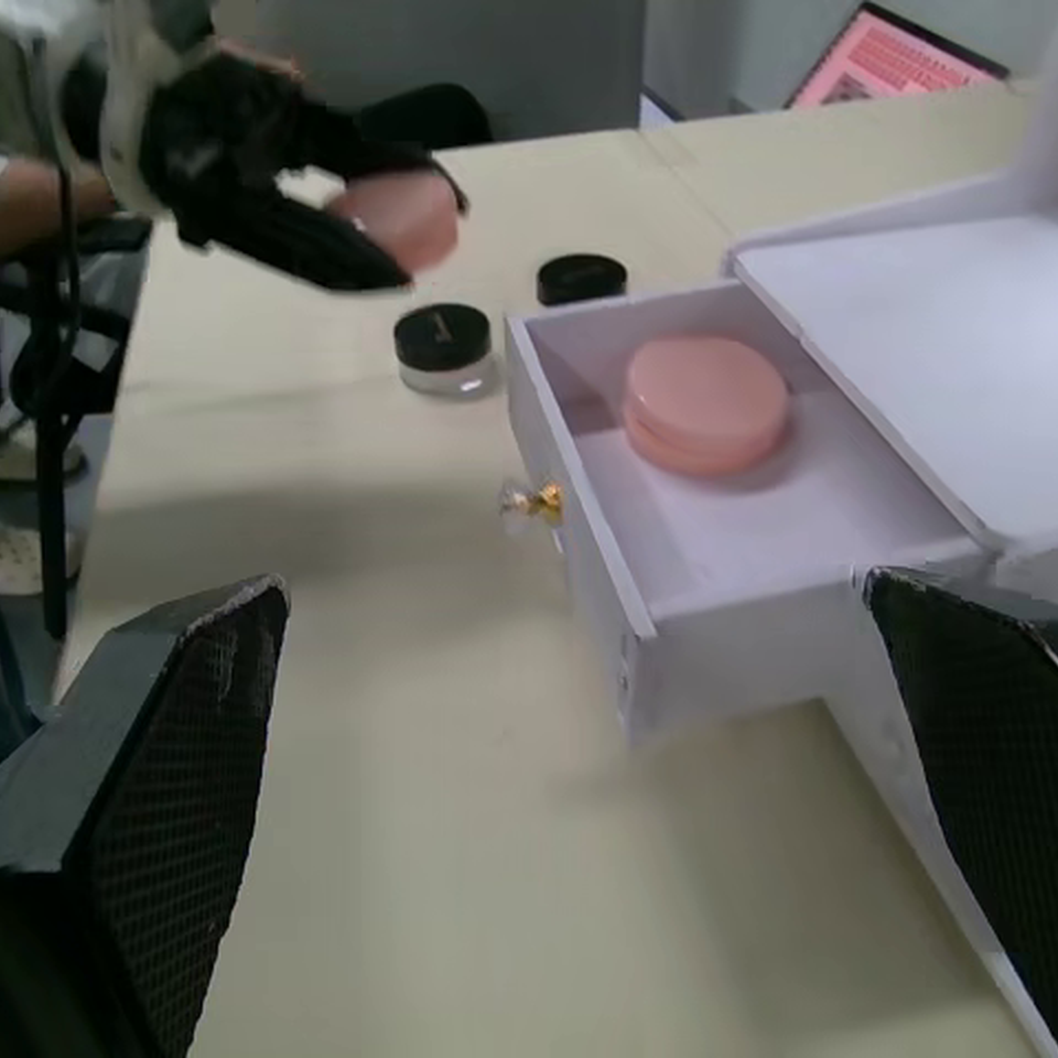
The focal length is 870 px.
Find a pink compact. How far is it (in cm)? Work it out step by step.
Pixel: (706, 397)
Edge pixels: (624, 405), (787, 405)
Size in the image = 787 - 624 = 163 px
Actual size: about 5.2 cm
Depth = focal length * actual size / size in the image = 870 * 5.2 / 163 = 27.8 cm
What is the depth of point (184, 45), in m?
0.29
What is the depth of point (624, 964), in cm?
24.6
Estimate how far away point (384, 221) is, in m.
0.32
